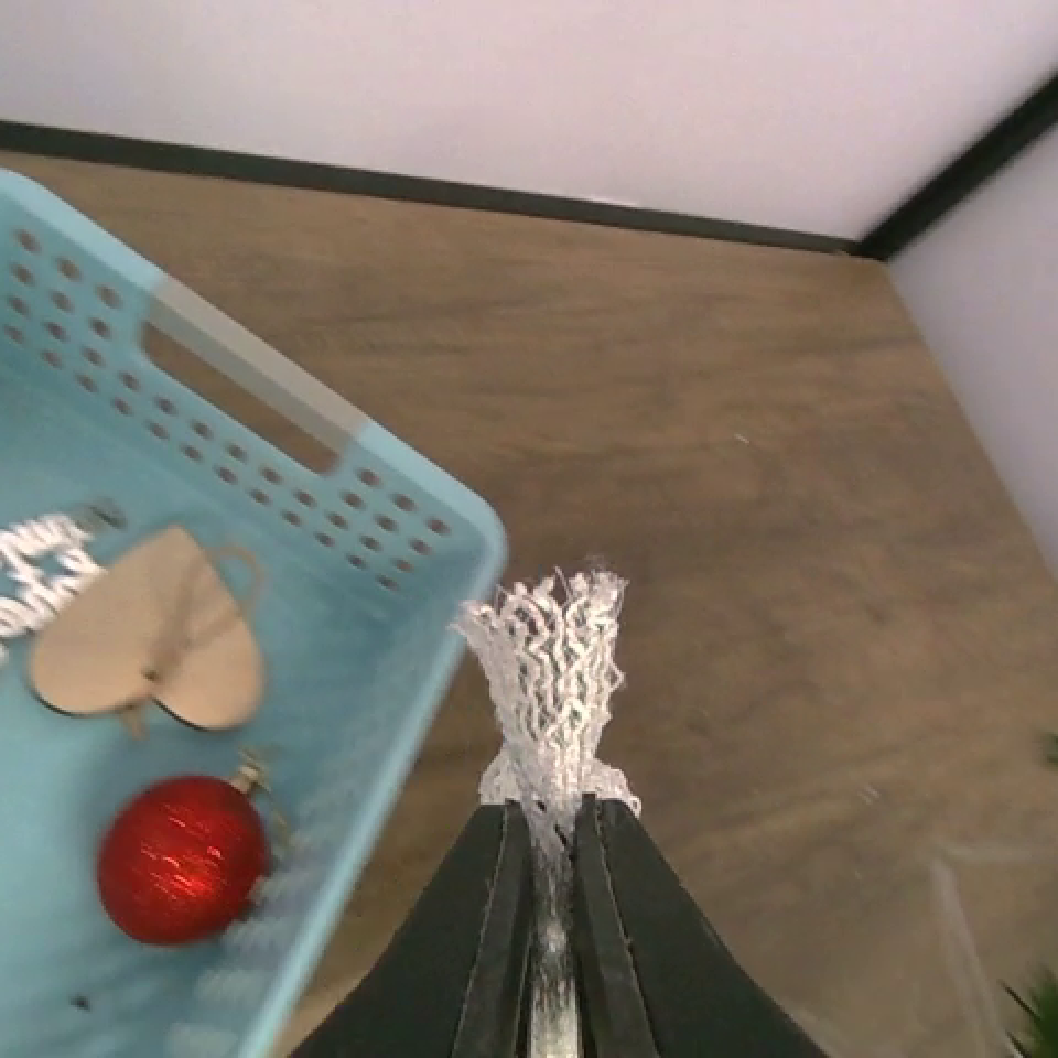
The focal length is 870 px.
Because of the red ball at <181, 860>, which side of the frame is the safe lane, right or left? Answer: right
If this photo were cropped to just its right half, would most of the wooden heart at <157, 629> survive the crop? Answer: no
